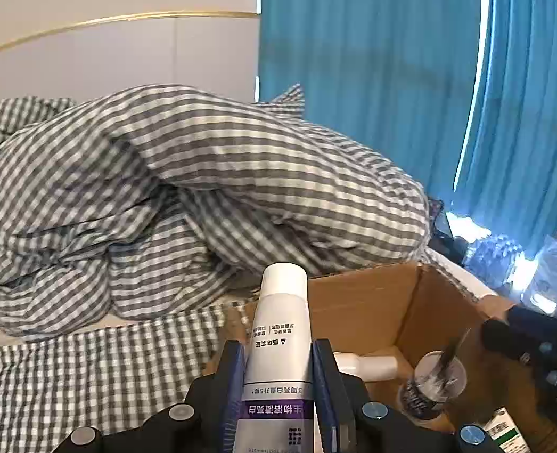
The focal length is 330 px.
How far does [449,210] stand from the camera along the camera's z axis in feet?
7.429

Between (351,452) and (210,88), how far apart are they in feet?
4.376

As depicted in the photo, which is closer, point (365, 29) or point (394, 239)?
point (394, 239)

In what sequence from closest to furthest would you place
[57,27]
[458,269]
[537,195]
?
[458,269] < [57,27] < [537,195]

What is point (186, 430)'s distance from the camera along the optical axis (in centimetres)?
6.8

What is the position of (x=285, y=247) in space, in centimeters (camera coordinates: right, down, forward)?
(0.9, 2.5, 40.5)

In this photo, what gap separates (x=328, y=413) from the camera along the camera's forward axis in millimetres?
76

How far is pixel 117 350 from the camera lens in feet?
1.337

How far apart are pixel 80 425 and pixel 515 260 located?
2.057 meters

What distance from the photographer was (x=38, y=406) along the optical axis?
1.007 ft

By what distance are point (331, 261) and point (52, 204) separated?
1.232ft

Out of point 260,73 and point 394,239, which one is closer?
point 394,239

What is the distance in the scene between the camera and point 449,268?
1.925 ft

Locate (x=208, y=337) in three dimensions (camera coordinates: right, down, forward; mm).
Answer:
(-103, 160, 452)

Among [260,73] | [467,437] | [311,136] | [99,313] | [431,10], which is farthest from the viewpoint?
[431,10]

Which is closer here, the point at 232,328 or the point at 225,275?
the point at 232,328

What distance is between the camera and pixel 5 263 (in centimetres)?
37.6

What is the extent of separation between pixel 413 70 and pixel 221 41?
110.5cm

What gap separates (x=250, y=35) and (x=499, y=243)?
1669 millimetres

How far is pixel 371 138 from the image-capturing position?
1.744 m

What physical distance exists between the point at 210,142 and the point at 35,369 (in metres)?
0.412

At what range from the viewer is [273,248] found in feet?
1.336

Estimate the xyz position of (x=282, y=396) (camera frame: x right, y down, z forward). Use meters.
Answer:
(0.001, 0.057, 0.101)
